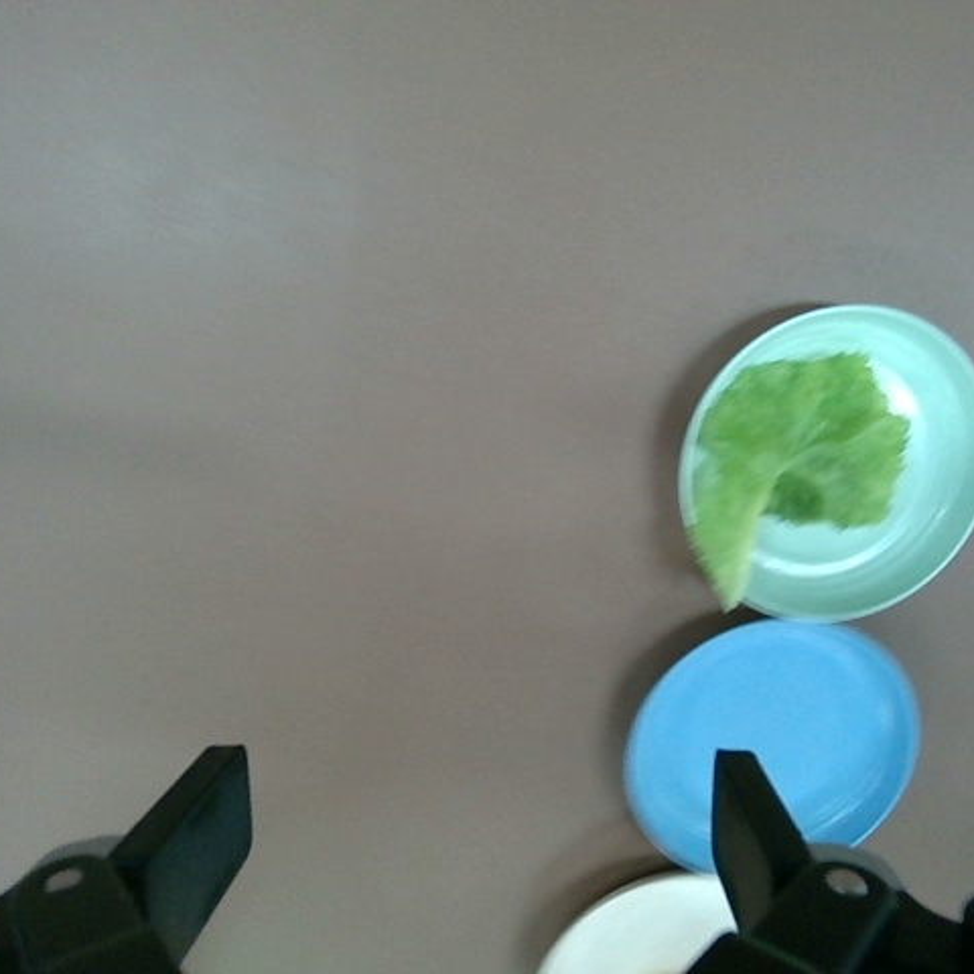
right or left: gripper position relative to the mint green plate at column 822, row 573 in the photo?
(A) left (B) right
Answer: A
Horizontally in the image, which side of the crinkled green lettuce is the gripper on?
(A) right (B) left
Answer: B
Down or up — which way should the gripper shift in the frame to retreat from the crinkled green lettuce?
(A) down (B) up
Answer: A
